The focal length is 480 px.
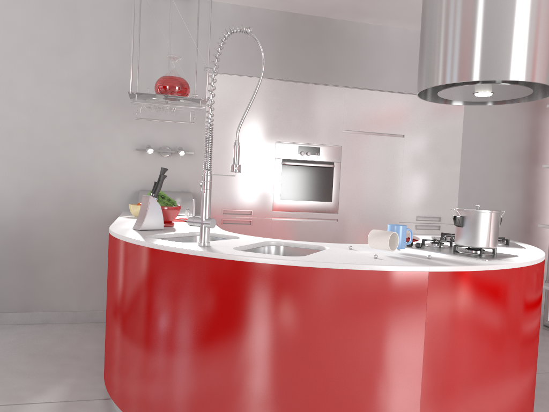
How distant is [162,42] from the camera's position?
12.3 ft

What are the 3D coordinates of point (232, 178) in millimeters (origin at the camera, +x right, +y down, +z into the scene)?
(-350, -229, 3949)

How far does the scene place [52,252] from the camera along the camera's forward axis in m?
3.64

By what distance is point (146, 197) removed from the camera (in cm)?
246

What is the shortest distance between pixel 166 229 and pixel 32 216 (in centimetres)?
163

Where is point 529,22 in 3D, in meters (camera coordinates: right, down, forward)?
(1.11, -0.79, 2.06)

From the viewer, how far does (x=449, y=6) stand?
219 cm

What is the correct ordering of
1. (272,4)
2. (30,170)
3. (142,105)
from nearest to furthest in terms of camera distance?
(142,105) < (30,170) < (272,4)

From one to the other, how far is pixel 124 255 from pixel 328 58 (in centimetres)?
271

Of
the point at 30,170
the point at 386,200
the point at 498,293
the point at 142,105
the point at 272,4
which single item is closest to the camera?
the point at 498,293

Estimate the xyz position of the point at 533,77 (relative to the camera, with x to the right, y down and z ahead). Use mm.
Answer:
(1129, -560, 2075)

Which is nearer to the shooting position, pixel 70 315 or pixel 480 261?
pixel 480 261

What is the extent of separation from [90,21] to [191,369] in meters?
2.91

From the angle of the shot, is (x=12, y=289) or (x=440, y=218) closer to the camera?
(x=12, y=289)

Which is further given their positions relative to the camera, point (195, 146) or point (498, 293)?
point (195, 146)

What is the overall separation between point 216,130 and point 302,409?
103 inches

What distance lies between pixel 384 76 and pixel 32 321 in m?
3.53

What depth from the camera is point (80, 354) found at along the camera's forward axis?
3044 mm

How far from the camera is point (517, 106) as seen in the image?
4.59 meters

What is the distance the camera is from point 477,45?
210cm

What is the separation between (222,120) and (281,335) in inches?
98.9

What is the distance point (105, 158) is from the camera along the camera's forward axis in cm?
369

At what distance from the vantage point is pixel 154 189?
2.50 metres
